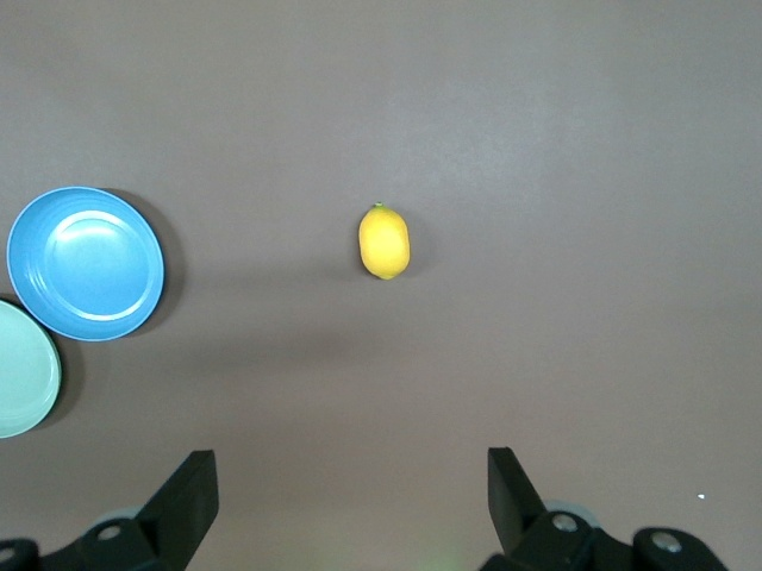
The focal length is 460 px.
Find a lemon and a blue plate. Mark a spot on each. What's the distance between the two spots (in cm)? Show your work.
Lemon: at (385, 243), depth ≈ 53.4 cm
Blue plate: at (86, 262), depth ≈ 59.1 cm
Offset in the image plane ≈ 38.7 cm
Depth offset = 59.1 - 53.4 = 5.7 cm
Straight-line distance = √(offset in the image plane² + depth offset²) = √(38.7² + 5.7²) = 39.1 cm
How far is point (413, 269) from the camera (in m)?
0.596
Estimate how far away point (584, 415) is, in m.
0.628
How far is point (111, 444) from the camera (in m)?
0.647
